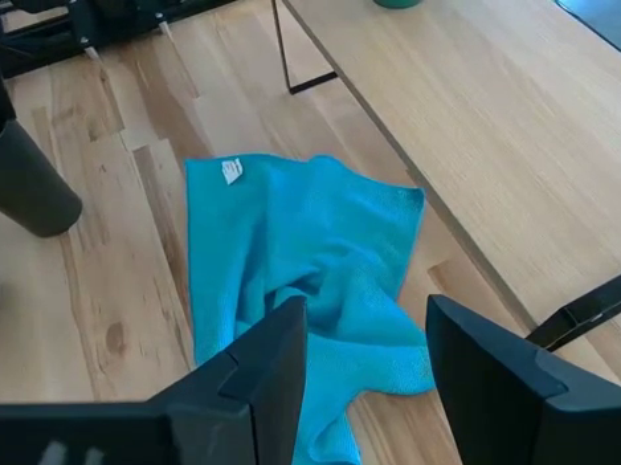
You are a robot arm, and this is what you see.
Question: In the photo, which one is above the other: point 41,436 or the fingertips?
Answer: the fingertips

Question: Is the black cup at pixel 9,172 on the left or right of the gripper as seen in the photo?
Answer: left

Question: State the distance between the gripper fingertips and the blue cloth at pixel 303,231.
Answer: roughly 31.5 cm

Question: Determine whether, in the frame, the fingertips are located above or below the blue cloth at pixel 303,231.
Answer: below

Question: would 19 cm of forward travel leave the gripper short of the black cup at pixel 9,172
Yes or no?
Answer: yes

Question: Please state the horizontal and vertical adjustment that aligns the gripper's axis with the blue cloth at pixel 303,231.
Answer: 3.8 cm left, 8.3 cm down

